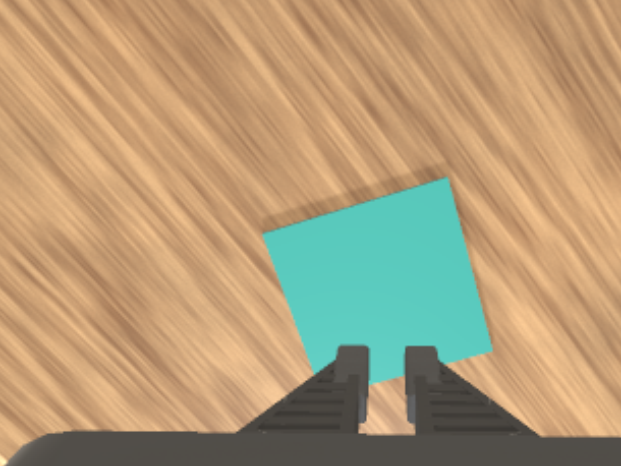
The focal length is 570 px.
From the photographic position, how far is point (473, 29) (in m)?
0.198

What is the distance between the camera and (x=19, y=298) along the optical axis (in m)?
0.236

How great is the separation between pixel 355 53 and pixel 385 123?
2.5cm

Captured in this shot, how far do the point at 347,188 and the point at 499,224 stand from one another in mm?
59

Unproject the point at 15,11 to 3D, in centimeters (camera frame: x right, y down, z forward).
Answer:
(-9.9, -7.4, 21.2)

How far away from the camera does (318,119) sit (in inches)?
8.25

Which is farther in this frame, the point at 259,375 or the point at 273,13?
the point at 259,375

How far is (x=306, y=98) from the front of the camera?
0.208m

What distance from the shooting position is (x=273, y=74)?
0.682 feet

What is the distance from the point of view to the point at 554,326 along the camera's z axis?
21.7 centimetres

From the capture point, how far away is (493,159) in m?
0.206

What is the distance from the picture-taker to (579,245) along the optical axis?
0.209m

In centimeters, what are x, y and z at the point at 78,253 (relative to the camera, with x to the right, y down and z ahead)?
(-8.9, 0.8, 22.9)

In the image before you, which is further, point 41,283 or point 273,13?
point 41,283

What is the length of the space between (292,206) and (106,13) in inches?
3.51

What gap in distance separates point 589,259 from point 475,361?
0.060 meters
